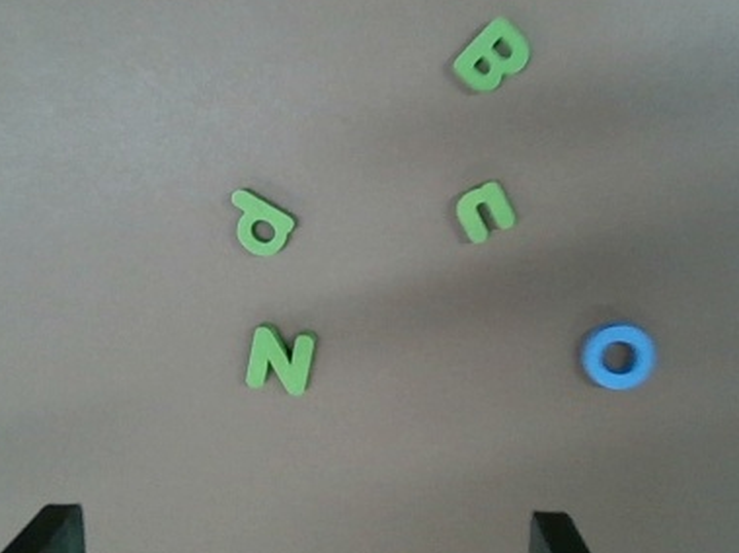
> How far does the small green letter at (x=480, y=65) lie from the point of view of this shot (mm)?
352mm.
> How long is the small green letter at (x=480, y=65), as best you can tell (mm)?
33mm.
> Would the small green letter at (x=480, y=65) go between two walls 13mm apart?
No.
